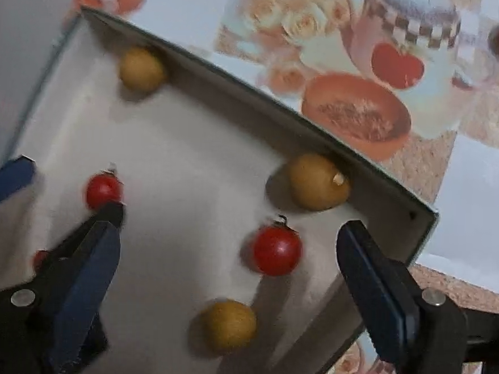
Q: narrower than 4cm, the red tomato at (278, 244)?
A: Yes.
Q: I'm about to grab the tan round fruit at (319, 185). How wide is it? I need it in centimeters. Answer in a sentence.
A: The width across the tan round fruit at (319, 185) works out to 2.3cm.
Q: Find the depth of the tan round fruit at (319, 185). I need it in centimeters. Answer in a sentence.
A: From the viewpoint of this photo, the tan round fruit at (319, 185) is 13.4cm away.
